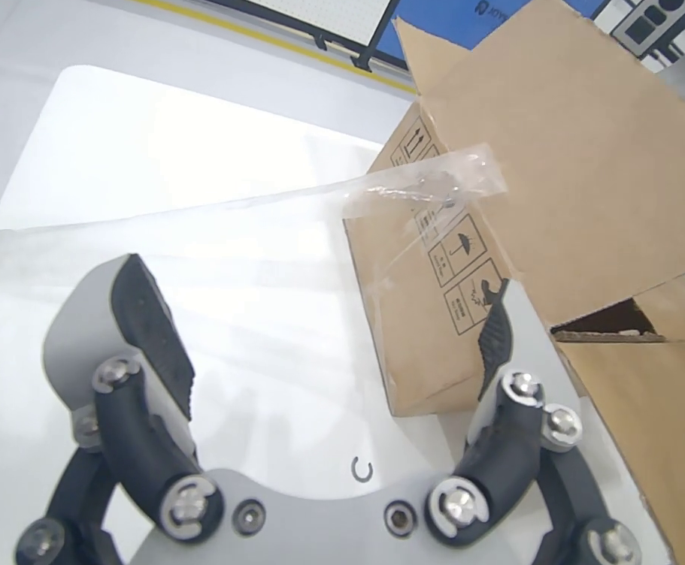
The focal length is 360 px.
### The spot at x=322, y=160 is how far from the camera?
475 mm

### Camera-to-spot at x=31, y=20 range?
1241 mm

### I'd like the distance from the camera to the spot at x=536, y=283.
214 mm

### What distance separates the spot at x=536, y=283 from the spot at x=203, y=82?
1732 mm

### From the spot at x=419, y=118, how far is the spot at x=429, y=38?
129 mm

### Estimate depth: the spot at x=203, y=82.
1507 mm

